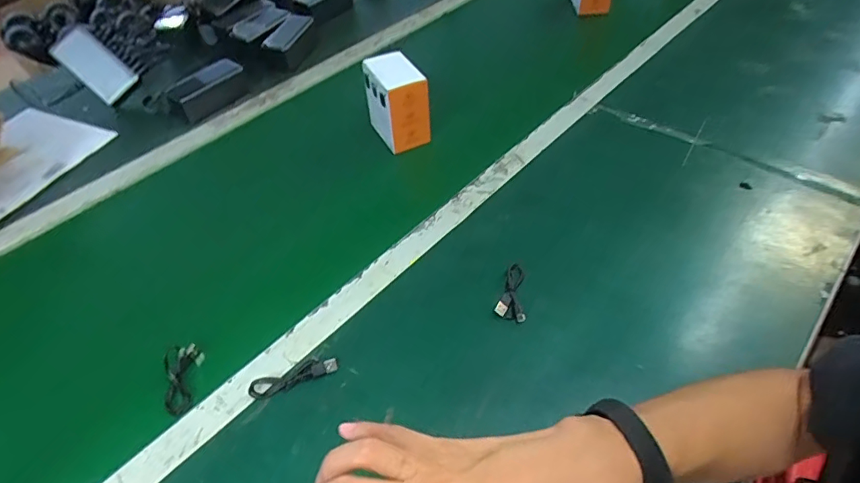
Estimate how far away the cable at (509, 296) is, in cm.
60.3
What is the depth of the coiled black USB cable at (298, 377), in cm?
53.9
